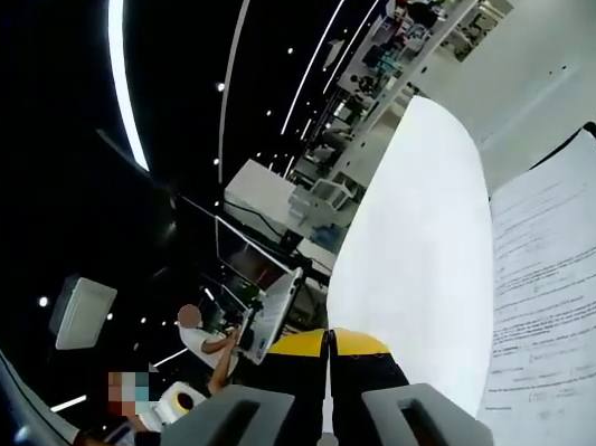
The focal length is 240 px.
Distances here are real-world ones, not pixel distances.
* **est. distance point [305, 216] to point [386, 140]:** 2.2 meters
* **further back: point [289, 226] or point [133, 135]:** point [289, 226]
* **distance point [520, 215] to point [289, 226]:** 4.4 meters
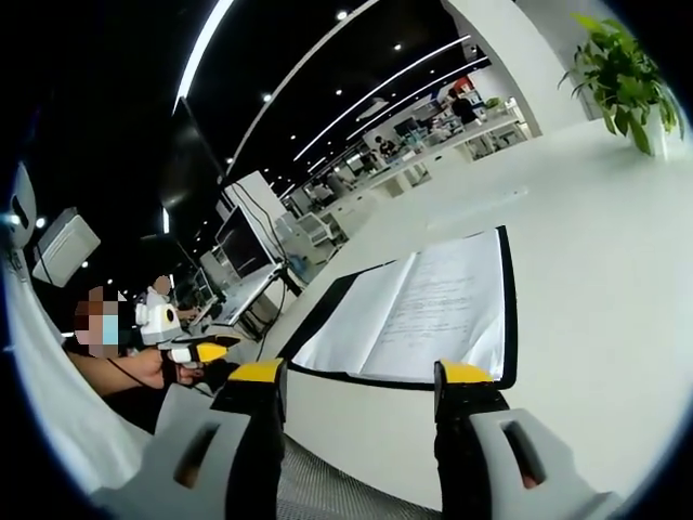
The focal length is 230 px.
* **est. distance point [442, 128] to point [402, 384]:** 4.9 meters
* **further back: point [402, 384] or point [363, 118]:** point [363, 118]
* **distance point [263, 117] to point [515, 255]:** 4.2 meters
